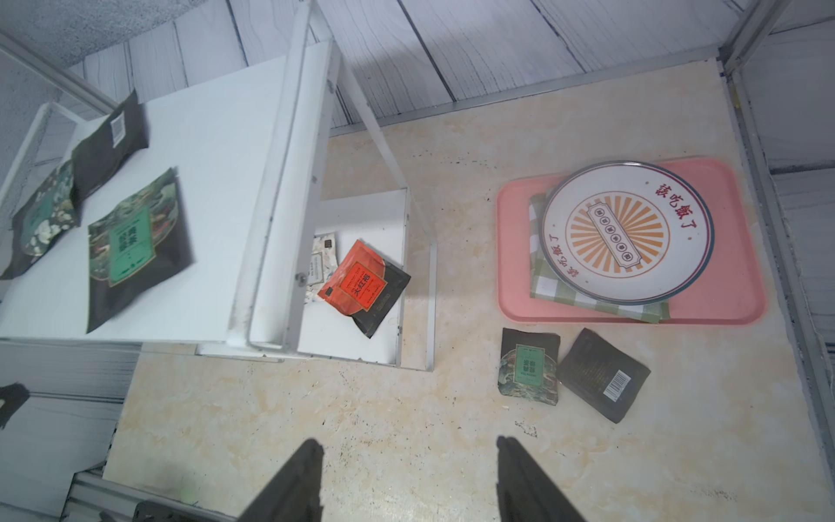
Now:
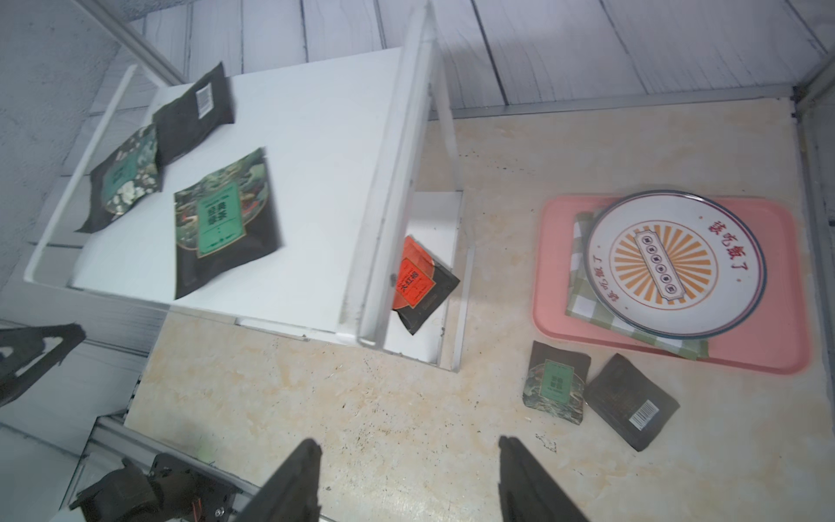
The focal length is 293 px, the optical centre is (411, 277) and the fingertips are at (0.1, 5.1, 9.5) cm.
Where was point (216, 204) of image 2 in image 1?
[127, 230]
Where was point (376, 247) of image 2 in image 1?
[265, 246]
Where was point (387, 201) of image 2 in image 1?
[275, 199]
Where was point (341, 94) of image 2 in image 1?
[246, 104]
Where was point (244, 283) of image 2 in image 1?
[158, 306]
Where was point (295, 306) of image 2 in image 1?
[206, 321]
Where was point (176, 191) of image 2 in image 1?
[91, 223]
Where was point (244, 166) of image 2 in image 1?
[155, 188]
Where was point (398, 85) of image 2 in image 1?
[285, 85]
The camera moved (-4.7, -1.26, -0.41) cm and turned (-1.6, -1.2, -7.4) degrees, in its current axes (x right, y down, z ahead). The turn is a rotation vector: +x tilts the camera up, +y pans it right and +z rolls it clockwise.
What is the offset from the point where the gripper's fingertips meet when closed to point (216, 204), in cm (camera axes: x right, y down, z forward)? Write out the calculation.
Same point in image 1: (127, 230)
Lens distortion: small
Without the rotation = (127, 230) rotated by (1.6, 1.2, 7.4) degrees = (146, 187)
Parallax in x = 146 - 216 = -70 px
Pixels from centre = 146 - 411 = -265 px
Depth = (focal length · move right - pixels from centre · move ahead) / parallax = (293 · (-4.7) - (-265) · (-0.41)) / (-70) = (-1377.1 - 108.65) / (-70) = -1485.75 / (-70) = 21.2 cm
Right of the camera ≈ -14.1 cm
Down from the camera ≈ -5.0 cm
Offset = (right, down, depth) - fingertips = (-14.1, -5.0, 21.2) - (0.1, 5.1, 9.5) = (-14.2, -10.1, 11.7) cm
Between the fingers? no
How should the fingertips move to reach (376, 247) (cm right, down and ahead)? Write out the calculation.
Same point in image 1: (265, 246)
Lens distortion: small
Without the rotation = (265, 246) rotated by (1.6, 1.2, 7.4) degrees = (278, 220)
Parallax in x = 278 - 376 = -98 px
Pixels from centre = 278 - 411 = -133 px
Depth = (focal length · move right - pixels from centre · move ahead) / parallax = (293 · (-4.7) - (-133) · (-0.41)) / (-98) = (-1377.1 - 54.53) / (-98) = -1431.63 / (-98) = 14.6 cm
Right of the camera = (x - centre x) · depth / focal length = (376 - 411) · 14.6 / 293 = -1.7 cm
Down from the camera = (y - centre y) · depth / focal length = (247 - 277) · 14.6 / 293 = -1.5 cm
Offset = (right, down, depth) - fingertips = (-1.7, -1.5, 14.6) - (0.1, 5.1, 9.5) = (-1.8, -6.6, 5.1) cm
Between the fingers? no
